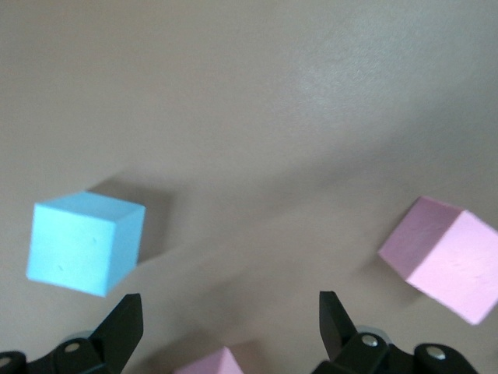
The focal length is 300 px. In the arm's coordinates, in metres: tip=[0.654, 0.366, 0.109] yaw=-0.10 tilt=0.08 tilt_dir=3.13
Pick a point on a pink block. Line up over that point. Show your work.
Pink block: at (220, 362)
Spot straight below the gripper: (248, 238)
Gap right in the picture ≈ -0.026 m
Gap up in the picture ≈ -0.114 m
Picture right, in the arm's axes = (cos(yaw), sin(yaw)) = (cos(-0.10), sin(-0.10)) = (0.995, -0.100)
Picture up, in the arm's axes = (-sin(yaw), cos(yaw)) = (0.100, 0.995)
Move = gap right × picture right + gap up × picture up = -0.026 × (0.995, -0.100) + (-0.114) × (0.100, 0.995) = (-0.037, -0.111) m
Target = tip + move = (0.654, 0.366) + (-0.037, -0.111) = (0.617, 0.255) m
Length of the move = √((-0.037)² + (-0.111)²) = 0.117 m
Lined up to begin with (within 0.02 m)? 0.117 ≥ 0.02, so no
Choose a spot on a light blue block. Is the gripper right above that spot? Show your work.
Light blue block: at (87, 233)
Spot straight below the gripper: (248, 238)
Gap right in the picture ≈ -0.113 m
Gap up in the picture ≈ 0.021 m
Picture right, in the arm's axes = (cos(yaw), sin(yaw)) = (cos(-0.10), sin(-0.10)) = (0.995, -0.100)
Picture up, in the arm's axes = (-sin(yaw), cos(yaw)) = (0.100, 0.995)
Move = gap right × picture right + gap up × picture up = -0.113 × (0.995, -0.100) + 0.021 × (0.100, 0.995) = (-0.110, 0.032) m
Target = tip + move = (0.654, 0.366) + (-0.110, 0.032) = (0.544, 0.398) m
Length of the move = √((-0.110)² + 0.032²) = 0.115 m
Lined up (within 0.02 m)? 0.115 ≥ 0.02, so no
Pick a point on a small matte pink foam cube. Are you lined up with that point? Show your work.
Small matte pink foam cube: at (441, 248)
Spot straight below the gripper: (248, 238)
Gap right in the picture ≈ 0.142 m
Gap up in the picture ≈ 0.009 m (measured in the arm's xy plane; from this camera angle, the point appears below the landing spot)
Picture right, in the arm's axes = (cos(yaw), sin(yaw)) = (cos(-0.10), sin(-0.10)) = (0.995, -0.100)
Picture up, in the arm's axes = (-sin(yaw), cos(yaw)) = (0.100, 0.995)
Move = gap right × picture right + gap up × picture up = 0.142 × (0.995, -0.100) + 0.009 × (0.100, 0.995) = (0.142, -0.005) m
Target = tip + move = (0.654, 0.366) + (0.142, -0.005) = (0.796, 0.361) m
Length of the move = √(0.142² + (-0.005)²) = 0.142 m
Lined up (within 0.02 m)? 0.142 ≥ 0.02, so no
